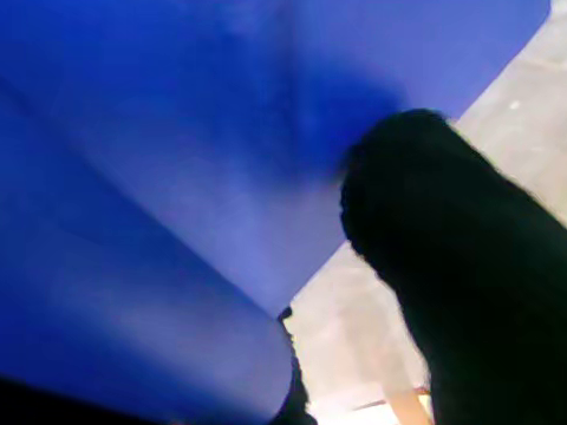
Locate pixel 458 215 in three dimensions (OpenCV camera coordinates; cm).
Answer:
(1.8, 0.0, 7.4)

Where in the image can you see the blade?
[44,34]

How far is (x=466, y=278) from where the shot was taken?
0.233 feet

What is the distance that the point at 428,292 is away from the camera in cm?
7.4

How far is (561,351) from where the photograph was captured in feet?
0.213

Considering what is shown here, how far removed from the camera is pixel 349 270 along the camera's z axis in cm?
21.6

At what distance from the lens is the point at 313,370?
303mm

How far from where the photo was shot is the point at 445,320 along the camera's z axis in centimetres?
7.3

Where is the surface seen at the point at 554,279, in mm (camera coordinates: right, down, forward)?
(24, 6, 69)

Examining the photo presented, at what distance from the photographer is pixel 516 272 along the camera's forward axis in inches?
2.74

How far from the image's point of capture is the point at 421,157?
8.1 cm
